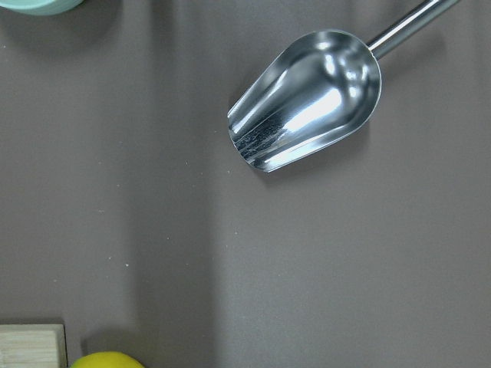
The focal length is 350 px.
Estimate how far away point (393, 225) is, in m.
0.358
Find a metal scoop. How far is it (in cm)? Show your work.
Location: (317, 92)
Edges: (307, 35), (376, 105)
Apparent size = √((376 - 307)² + (105 - 35)²) = 98 px
Real size ≈ 8.7 cm
Depth = focal length × real size / apparent size = 350 × 8.7 / 98 = 31.1 cm
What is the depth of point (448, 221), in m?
0.355
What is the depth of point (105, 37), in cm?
36.7
